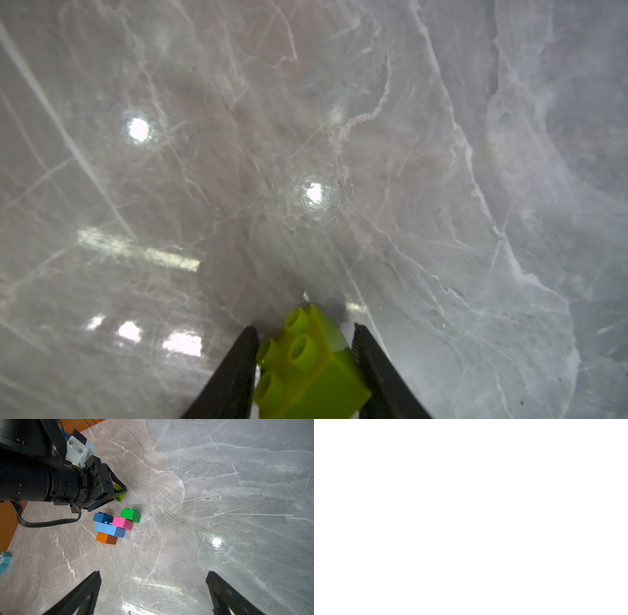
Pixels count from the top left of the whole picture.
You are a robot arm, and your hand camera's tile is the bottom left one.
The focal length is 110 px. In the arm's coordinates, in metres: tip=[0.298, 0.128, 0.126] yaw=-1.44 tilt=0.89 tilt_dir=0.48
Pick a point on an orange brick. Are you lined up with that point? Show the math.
Orange brick: pixel (106, 538)
Where the gripper would land if lowered straight down: (179, 567)
Offset right in the picture ≈ -0.146 m
Offset up in the picture ≈ 0.050 m
Picture right, in the arm's axes = (cos(yaw), sin(yaw)) = (cos(-1.44), sin(-1.44)) = (0.130, -0.991)
Picture up, in the arm's axes = (-sin(yaw), cos(yaw)) = (0.991, 0.130)
Move = offset right × picture right + offset up × picture up = -0.146 × (0.130, -0.991) + 0.050 × (0.991, 0.130) = (0.031, 0.151) m
Target = tip + move = (0.298, 0.128) + (0.031, 0.151) = (0.329, 0.279) m
Length of the move = √(0.031² + 0.151²) = 0.154 m
Lined up (within 0.02 m)? 0.154 ≥ 0.02, so no
